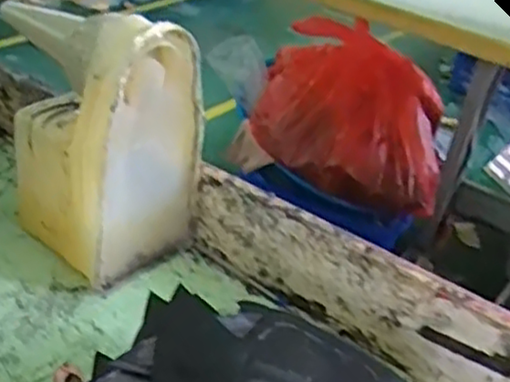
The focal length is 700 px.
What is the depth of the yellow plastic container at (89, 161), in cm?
56.2
